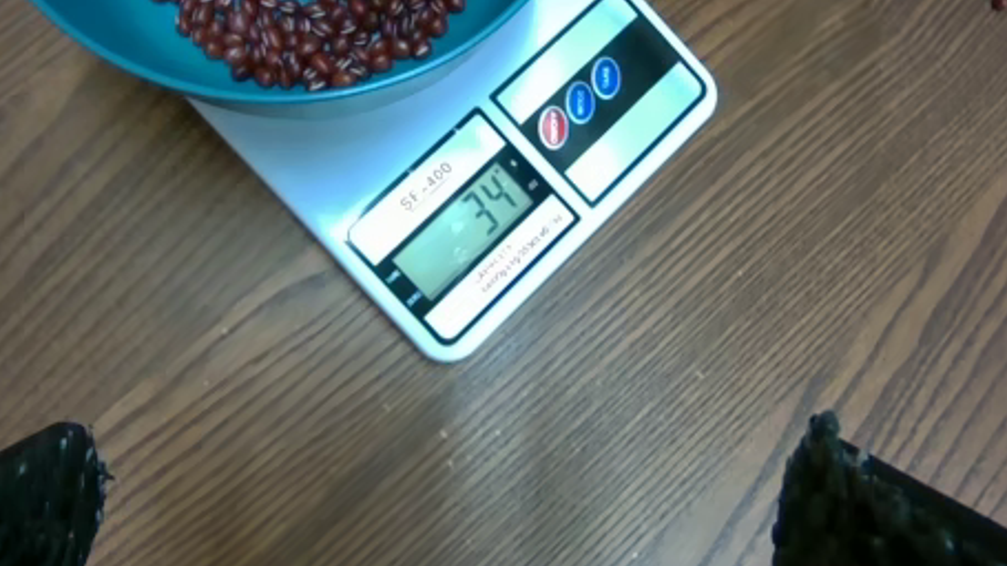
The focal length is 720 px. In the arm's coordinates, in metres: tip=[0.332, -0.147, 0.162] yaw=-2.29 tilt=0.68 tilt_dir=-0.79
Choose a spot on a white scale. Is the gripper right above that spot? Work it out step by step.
White scale: pixel (452, 186)
Spot straight below the gripper: (422, 407)
Offset right in the image ~ 0.009 m
Offset up in the image ~ 0.077 m
Image right, in the arm's axes = (cos(yaw), sin(yaw)) = (cos(-2.29), sin(-2.29)) = (-0.659, -0.752)
Image up, in the arm's axes = (-sin(yaw), cos(yaw)) = (0.752, -0.659)
Move = offset right * image right + offset up * image up = 0.009 * (-0.659, -0.752) + 0.077 * (0.752, -0.659) = (0.052, -0.058) m
Target = tip + move = (0.332, -0.147) + (0.052, -0.058) = (0.384, -0.205) m
Length of the move = sqrt(0.052**2 + (-0.058)**2) = 0.078 m
Lined up (within 0.02 m)? 0.078 >= 0.02, so no
